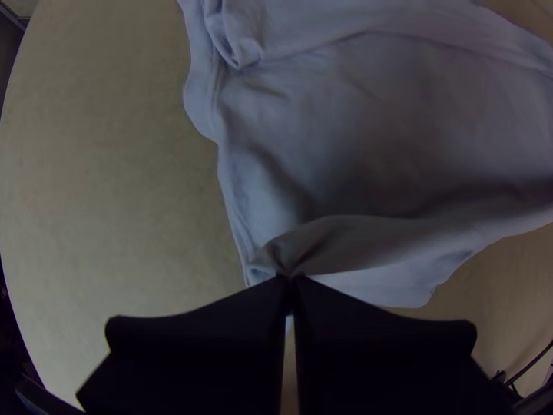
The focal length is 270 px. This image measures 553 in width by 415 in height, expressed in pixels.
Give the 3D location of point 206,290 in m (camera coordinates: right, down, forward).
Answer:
(-0.054, 0.063, 0.192)

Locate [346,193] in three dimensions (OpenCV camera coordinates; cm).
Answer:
(5.1, -1.1, 19.2)

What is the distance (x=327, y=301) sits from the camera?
6.8cm

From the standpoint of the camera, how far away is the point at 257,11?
0.566ft

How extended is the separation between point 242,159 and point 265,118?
33 mm

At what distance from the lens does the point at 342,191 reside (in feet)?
0.629

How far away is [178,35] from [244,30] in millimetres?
69

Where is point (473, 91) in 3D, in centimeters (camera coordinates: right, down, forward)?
(19.1, -11.5, 18.8)

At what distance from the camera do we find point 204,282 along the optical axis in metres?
0.192

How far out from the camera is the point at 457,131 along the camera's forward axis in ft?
0.622

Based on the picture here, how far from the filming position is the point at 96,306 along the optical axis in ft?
0.604

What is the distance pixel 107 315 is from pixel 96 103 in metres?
0.188

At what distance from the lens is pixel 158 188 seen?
18.9 cm

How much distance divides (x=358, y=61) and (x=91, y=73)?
0.244 meters

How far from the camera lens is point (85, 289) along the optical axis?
0.184m

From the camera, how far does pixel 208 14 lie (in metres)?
0.171

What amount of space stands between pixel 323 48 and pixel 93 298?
28.7cm

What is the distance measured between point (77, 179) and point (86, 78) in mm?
98
